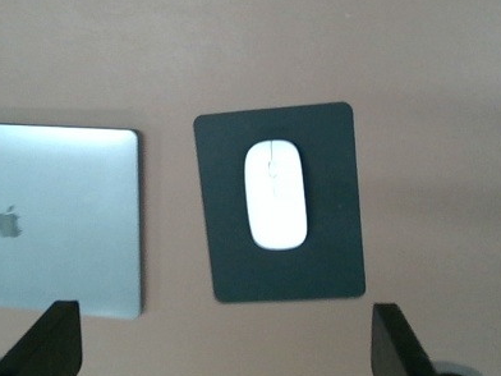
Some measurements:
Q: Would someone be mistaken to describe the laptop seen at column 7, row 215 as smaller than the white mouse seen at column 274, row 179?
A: yes
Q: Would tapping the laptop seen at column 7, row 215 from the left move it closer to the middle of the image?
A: yes
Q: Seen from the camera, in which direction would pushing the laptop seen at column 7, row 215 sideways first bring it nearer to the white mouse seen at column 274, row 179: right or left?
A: right
